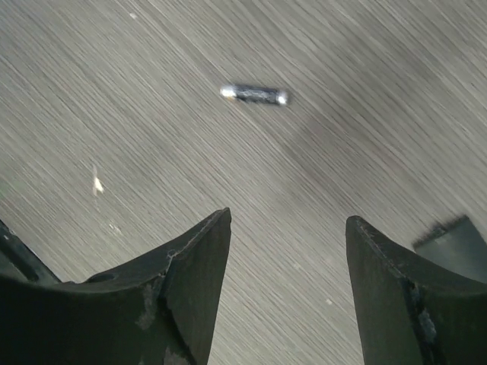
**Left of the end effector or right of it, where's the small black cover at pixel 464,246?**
right

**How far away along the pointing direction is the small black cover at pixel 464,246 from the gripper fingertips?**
16 mm

